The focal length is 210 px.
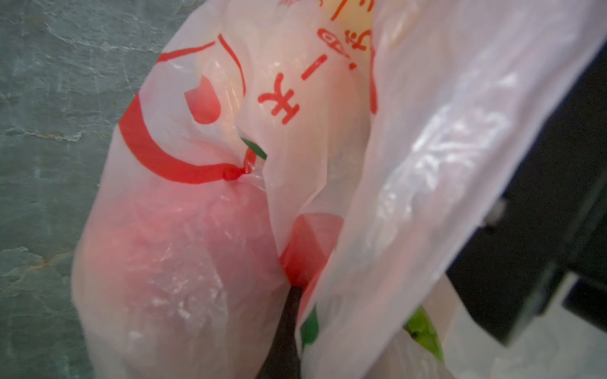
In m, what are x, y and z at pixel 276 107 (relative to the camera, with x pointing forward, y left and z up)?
(0.084, 0.011, 0.027)

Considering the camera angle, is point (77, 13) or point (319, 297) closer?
point (319, 297)

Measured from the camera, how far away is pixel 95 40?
132 mm

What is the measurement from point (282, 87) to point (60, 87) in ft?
0.47

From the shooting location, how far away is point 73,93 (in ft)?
0.41

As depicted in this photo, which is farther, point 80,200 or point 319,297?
point 80,200

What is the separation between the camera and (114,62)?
0.13 meters

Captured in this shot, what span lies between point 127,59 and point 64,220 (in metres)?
0.10

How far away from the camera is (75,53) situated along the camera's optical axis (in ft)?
0.42

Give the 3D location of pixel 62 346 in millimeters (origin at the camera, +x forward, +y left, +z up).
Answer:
(112, 126, -82)

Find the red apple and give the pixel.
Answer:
(307, 249)

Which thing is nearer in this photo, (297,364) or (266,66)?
(297,364)

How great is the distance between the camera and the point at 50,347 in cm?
11.1

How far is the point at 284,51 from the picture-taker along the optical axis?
0.272 feet

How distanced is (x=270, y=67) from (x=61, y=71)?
0.454ft

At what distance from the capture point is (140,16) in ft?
0.46

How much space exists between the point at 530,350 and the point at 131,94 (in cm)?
34.3

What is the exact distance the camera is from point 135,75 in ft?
0.44
